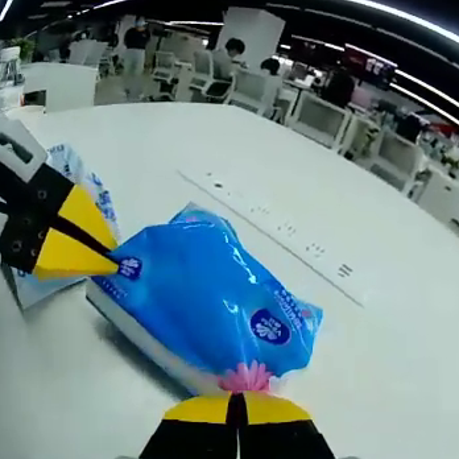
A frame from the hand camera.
The blue plastic tissue pack @ (207, 293): how wide?
[A] 153mm
[B] 79mm
-> B
What is the distance between the camera and the blue plastic tissue pack @ (207, 293)?
[A] 71mm
[B] 36mm
[C] 138mm
[D] 270mm
-> C
How far is it from the blue plastic tissue pack @ (207, 293) over to the white table @ (418, 383)?
[A] 222mm
[B] 123mm
-> A
